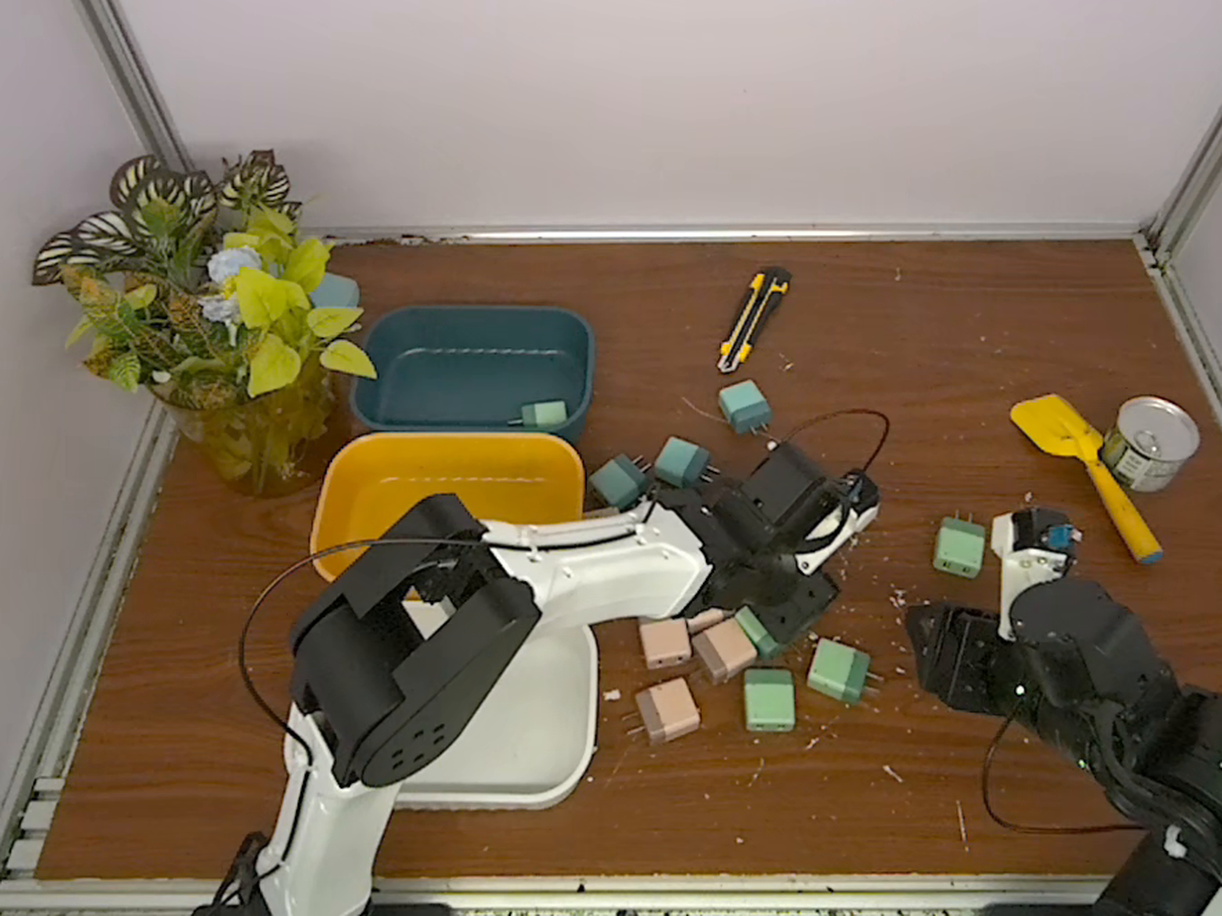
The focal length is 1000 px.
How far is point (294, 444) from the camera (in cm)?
101.7
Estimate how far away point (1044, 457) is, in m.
1.019
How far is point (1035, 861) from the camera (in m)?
0.792
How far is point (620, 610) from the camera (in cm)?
62.0
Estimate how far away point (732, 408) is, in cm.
104.5
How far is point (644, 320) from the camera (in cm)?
113.9
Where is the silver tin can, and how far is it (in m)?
(1152, 436), 0.975 m
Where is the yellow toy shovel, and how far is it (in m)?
(1044, 421), 1.048 m
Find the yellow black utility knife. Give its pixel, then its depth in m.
(767, 285), 1.159 m
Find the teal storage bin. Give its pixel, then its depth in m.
(421, 367), 1.100 m
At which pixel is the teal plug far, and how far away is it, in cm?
(745, 406), 104.4 cm
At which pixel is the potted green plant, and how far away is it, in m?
(201, 298), 0.870 m
